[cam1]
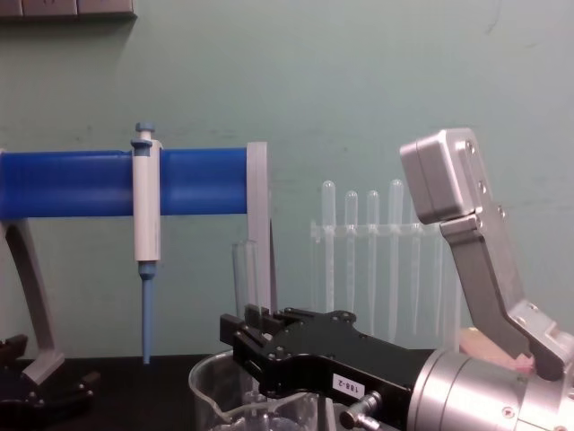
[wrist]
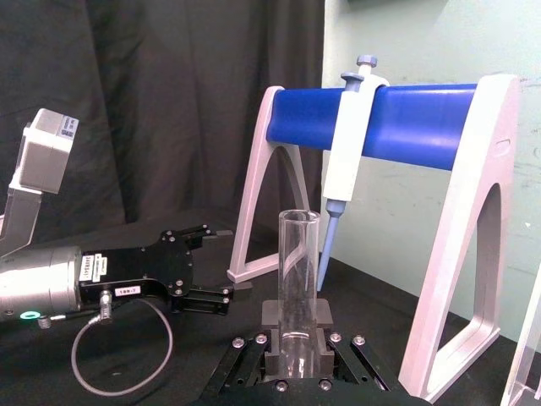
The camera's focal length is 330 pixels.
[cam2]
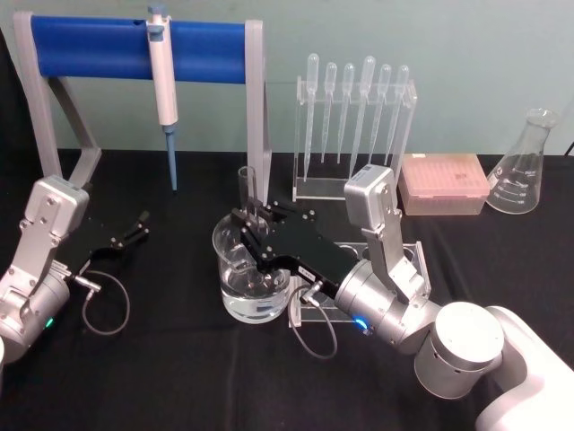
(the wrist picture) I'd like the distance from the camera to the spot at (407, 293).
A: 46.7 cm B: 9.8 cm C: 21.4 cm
A
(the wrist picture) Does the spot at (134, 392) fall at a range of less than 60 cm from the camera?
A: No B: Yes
B
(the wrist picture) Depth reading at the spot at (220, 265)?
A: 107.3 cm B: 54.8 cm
B
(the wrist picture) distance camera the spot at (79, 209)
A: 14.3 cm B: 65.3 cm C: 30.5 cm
B
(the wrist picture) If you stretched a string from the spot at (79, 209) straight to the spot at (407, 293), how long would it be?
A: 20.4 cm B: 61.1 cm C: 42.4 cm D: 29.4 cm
B
